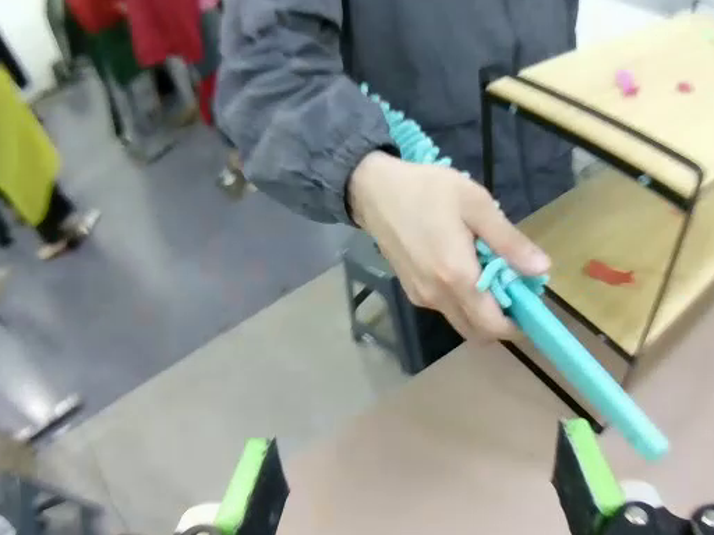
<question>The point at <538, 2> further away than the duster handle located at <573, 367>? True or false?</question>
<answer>true</answer>
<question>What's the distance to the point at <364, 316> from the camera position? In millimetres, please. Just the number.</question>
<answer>1784</answer>
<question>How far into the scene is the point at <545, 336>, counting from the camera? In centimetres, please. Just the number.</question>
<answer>27.3</answer>
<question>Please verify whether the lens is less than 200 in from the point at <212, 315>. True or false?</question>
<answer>true</answer>
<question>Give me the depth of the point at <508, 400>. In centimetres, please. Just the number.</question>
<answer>56.4</answer>
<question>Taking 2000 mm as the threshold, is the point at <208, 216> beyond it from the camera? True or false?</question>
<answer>true</answer>
